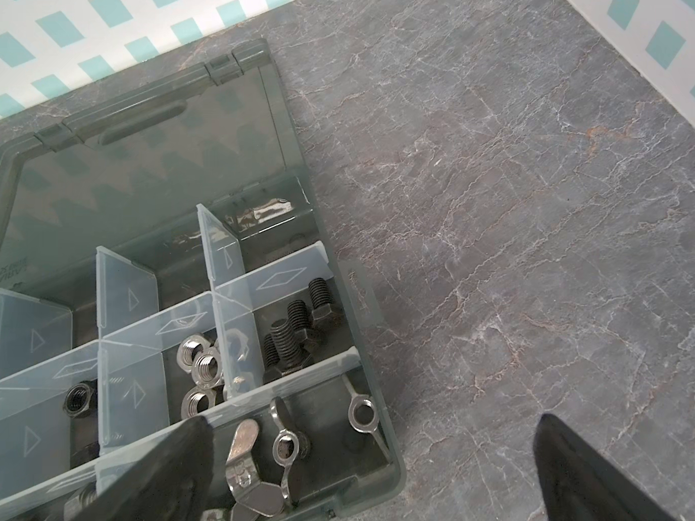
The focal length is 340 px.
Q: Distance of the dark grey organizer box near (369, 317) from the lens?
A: 248 millimetres
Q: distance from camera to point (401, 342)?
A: 237 millimetres
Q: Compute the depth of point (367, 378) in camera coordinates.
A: 187 millimetres
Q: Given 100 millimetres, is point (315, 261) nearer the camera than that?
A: nope
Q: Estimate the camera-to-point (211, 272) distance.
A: 220 millimetres
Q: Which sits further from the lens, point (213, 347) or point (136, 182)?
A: point (136, 182)
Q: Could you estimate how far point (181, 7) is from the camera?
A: 412 millimetres
